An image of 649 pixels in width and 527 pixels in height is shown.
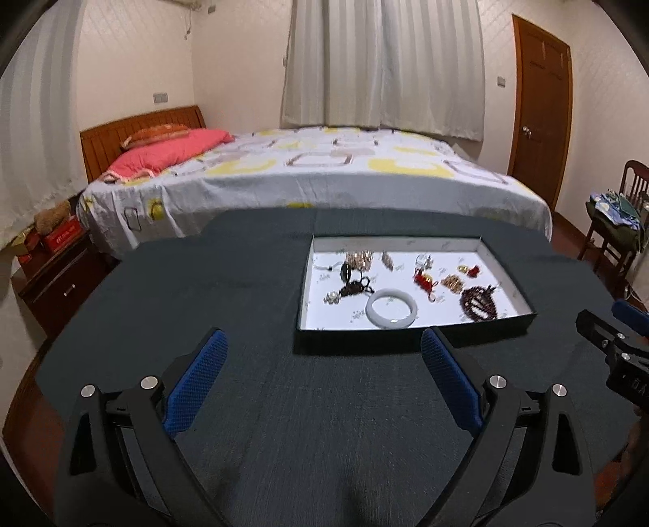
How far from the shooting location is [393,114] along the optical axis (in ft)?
5.458

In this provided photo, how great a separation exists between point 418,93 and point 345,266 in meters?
1.847

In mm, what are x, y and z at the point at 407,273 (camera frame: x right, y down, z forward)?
(135, 18, 392)

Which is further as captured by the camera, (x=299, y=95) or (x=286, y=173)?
(x=299, y=95)

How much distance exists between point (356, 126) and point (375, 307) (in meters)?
1.842

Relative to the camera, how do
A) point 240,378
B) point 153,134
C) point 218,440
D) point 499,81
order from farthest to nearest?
point 499,81 → point 153,134 → point 240,378 → point 218,440

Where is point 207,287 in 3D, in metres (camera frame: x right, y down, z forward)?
(-0.191, 0.041, 0.374)

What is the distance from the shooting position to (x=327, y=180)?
668mm

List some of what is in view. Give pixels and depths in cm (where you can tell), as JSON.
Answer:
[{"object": "dark tablecloth", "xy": [203, 284], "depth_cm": 38.0}, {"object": "bangle", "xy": [392, 308]}]

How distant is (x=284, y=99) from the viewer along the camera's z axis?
171.8 cm

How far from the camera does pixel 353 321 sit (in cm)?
31.4

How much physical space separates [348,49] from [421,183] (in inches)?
62.98

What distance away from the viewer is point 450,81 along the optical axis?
4.591 feet

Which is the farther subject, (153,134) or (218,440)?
(153,134)

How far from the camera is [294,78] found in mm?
1580

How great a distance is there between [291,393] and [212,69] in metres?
2.507

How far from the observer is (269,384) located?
0.794 ft

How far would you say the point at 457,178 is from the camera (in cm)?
61.6
